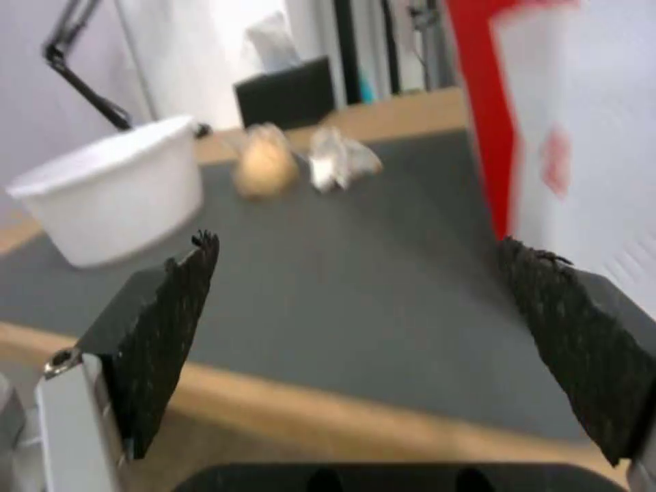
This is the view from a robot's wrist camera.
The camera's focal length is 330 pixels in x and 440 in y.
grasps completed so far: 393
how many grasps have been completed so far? 393 grasps
what is distance of the white bowl @ [113, 198] to the camera about 38.4 centimetres
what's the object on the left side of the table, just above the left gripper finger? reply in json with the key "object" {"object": "white bowl"}
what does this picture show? it's a blurry gripper's-eye view of a grey-topped table holding a white tub, a couple of small bundled items and a red and white object.
So how far away from us is the beige wrapped ball @ [265, 165] in this picture? about 44.7 centimetres
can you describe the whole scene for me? a gripper with two dark, rough-edged fingers is open in front of a table with a dark grey surface and light wooden edges. a white tub sits on the left, two small wrapped-looking items lie toward the back, and a big red and white object stands on the right. behind the table there's a black box with something white sticking out of the top, and a black jointed arm at the upper left.
Give the 3D distance separating the point at [67, 110] and the beige wrapped ball @ [265, 165]. about 100.1 centimetres
